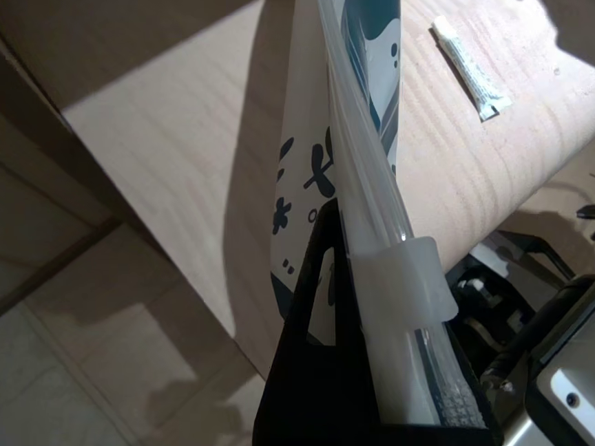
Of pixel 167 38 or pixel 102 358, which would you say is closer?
pixel 167 38

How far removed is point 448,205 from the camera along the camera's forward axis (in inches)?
10.54

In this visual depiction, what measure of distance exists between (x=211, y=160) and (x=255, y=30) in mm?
89

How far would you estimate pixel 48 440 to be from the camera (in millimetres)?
905

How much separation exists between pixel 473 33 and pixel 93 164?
25.6 centimetres

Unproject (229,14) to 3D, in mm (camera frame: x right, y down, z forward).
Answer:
(-42, -129, 276)

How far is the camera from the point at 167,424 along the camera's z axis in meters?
0.94

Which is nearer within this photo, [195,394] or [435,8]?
[435,8]

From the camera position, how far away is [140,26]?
0.872 ft

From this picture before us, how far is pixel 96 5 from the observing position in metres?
0.27

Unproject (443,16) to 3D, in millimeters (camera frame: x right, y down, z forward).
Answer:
(96, -136, 289)

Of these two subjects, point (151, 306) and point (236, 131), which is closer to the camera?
point (236, 131)

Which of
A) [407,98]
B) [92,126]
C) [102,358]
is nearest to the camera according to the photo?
[92,126]

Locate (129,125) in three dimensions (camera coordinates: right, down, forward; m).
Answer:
(-0.094, -0.055, 0.251)

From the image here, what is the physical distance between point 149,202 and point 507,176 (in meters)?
0.22

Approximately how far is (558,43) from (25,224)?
748 mm

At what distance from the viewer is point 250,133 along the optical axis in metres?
0.26

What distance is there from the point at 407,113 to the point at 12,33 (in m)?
0.23

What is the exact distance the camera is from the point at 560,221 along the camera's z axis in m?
1.16

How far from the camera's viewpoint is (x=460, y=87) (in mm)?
286

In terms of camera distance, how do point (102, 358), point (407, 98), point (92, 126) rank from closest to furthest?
point (92, 126) → point (407, 98) → point (102, 358)

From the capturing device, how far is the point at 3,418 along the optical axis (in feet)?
2.96

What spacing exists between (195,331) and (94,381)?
0.735ft
